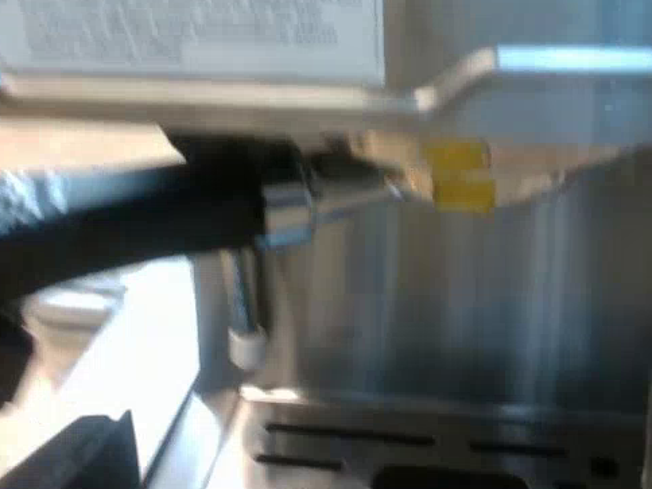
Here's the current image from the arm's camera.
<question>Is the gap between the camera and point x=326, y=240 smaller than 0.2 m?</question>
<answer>no</answer>
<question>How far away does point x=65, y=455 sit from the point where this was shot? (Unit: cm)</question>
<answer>8.8 cm</answer>
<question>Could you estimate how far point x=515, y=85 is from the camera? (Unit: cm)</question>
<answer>13.8 cm</answer>
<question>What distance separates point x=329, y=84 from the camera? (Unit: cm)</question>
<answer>14.5 cm</answer>
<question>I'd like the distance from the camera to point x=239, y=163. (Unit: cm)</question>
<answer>20.1 cm</answer>
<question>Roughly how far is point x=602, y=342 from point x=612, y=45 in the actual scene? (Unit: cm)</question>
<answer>18.3 cm</answer>
